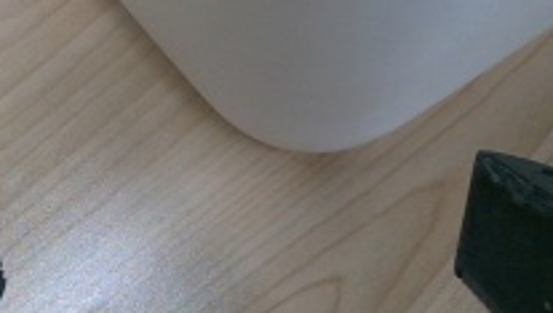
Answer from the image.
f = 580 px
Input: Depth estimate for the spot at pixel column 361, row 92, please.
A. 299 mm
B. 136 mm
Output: B. 136 mm
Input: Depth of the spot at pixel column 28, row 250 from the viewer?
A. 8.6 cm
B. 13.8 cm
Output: B. 13.8 cm
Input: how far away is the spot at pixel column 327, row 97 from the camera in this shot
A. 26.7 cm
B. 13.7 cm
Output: B. 13.7 cm
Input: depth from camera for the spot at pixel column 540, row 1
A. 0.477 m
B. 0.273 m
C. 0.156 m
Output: C. 0.156 m
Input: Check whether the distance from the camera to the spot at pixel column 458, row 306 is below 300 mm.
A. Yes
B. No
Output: A. Yes
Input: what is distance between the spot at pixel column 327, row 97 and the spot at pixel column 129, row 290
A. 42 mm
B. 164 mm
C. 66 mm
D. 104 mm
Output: C. 66 mm
